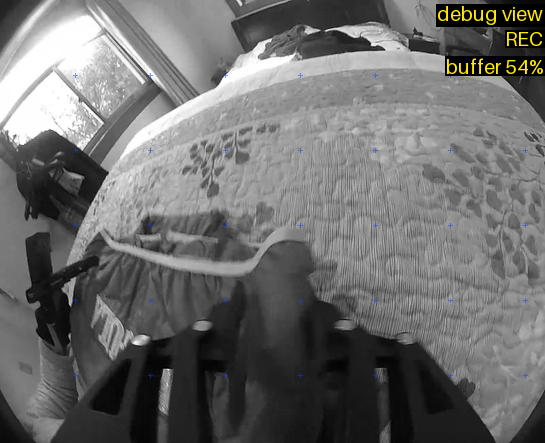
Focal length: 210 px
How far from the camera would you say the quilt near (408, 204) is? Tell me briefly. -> The quilt near (408, 204) sits about 6.2 inches away.
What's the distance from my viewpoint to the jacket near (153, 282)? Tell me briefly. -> It's 7.4 inches away.
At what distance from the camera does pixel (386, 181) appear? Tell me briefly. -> Close to 7.0 inches.
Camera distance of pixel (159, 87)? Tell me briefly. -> The depth is 58.8 inches.
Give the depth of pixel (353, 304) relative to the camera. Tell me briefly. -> It's about 5.6 inches away.
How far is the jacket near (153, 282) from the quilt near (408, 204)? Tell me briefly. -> About 10.1 inches.
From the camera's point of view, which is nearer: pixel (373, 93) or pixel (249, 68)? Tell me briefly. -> Pixel (373, 93) is in front.
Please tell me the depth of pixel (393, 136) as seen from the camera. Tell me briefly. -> Looks like 7.7 inches.
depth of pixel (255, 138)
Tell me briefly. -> It's 11.6 inches away.
